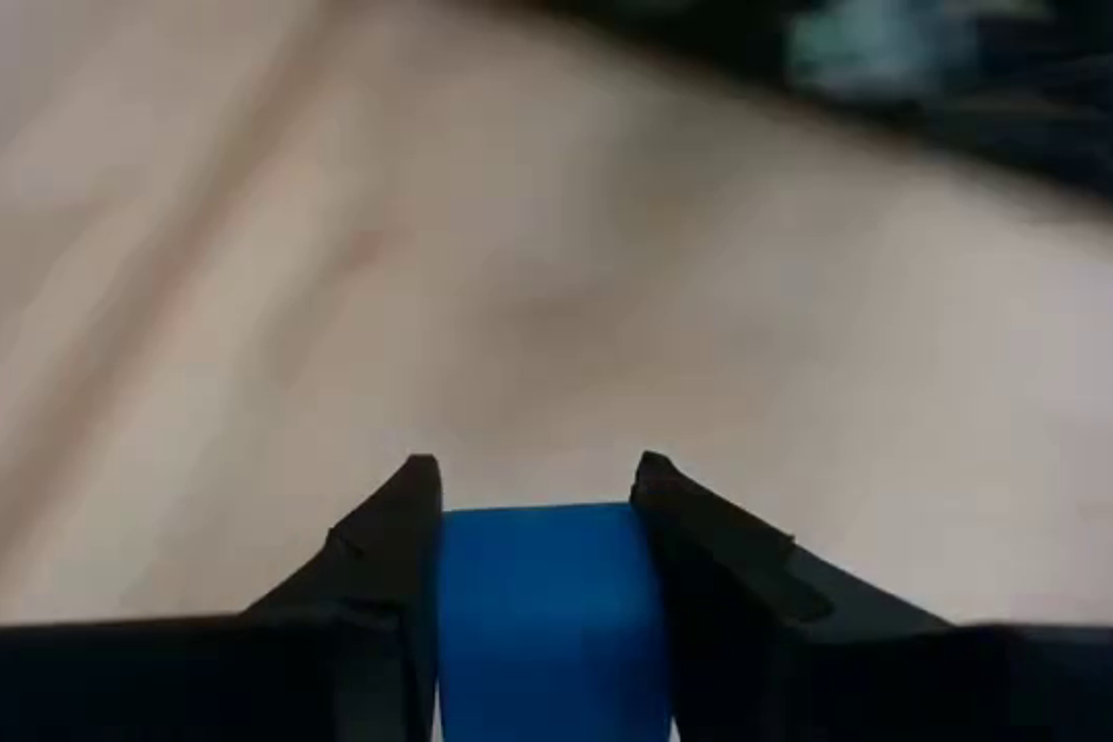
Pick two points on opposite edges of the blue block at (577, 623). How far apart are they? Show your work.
Physical size ≈ 2.6 cm
Opposite edges: (440, 623), (662, 623)
Apparent size = 662 - 440 = 222 px
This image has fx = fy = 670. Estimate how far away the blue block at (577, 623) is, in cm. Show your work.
Distance from the camera = focal length × physical size / apparent size = 670 × 2.6 / 222 = 7.8 cm
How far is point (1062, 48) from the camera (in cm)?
28.6
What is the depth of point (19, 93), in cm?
26.6
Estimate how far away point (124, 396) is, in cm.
22.3
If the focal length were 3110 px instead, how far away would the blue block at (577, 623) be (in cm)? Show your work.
Distance from the camera = focal length × physical size / apparent size = 3110 × 2.6 / 222 = 36.4 cm
